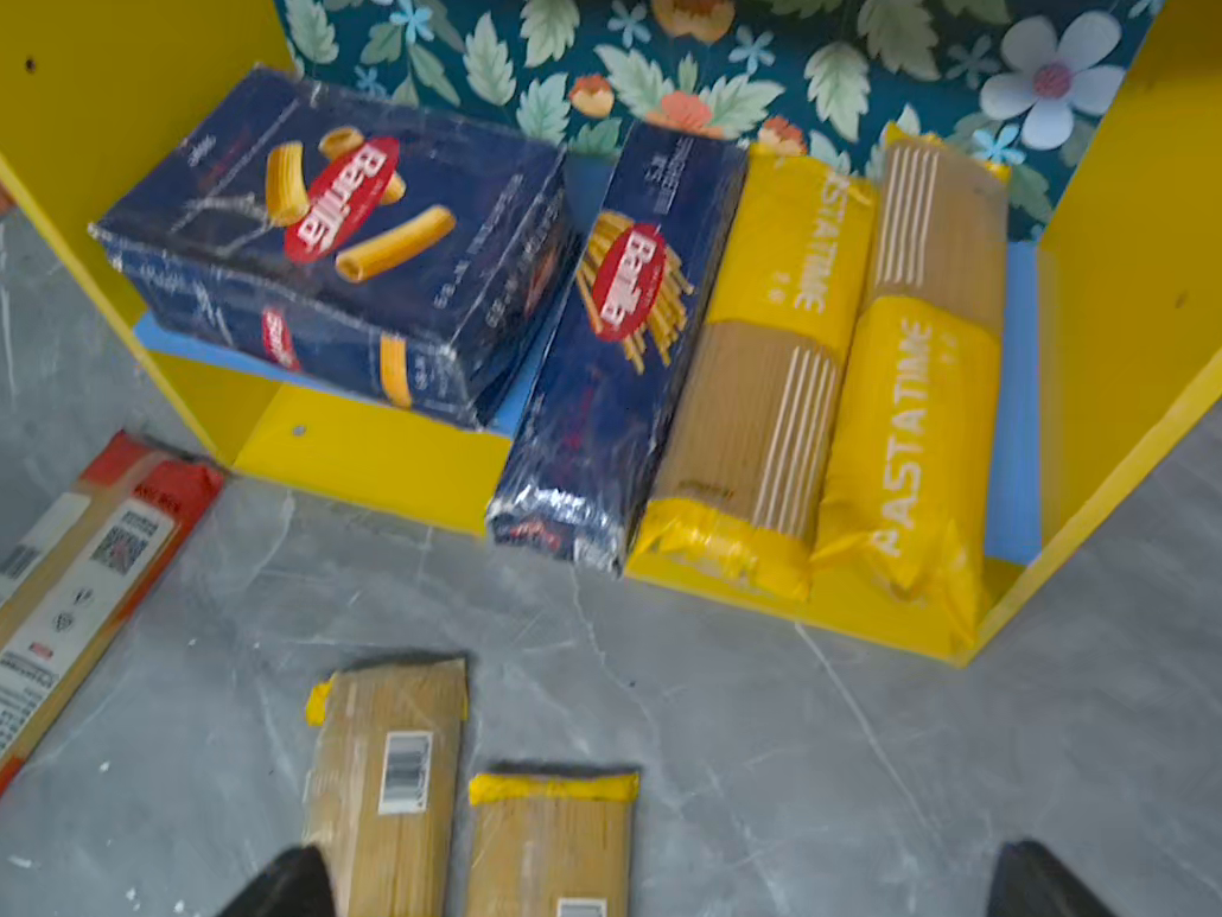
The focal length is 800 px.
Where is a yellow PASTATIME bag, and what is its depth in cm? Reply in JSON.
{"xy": [736, 488], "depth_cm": 35.2}
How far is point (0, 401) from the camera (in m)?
0.585
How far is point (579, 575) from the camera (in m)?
0.522
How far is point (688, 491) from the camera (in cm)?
35.1
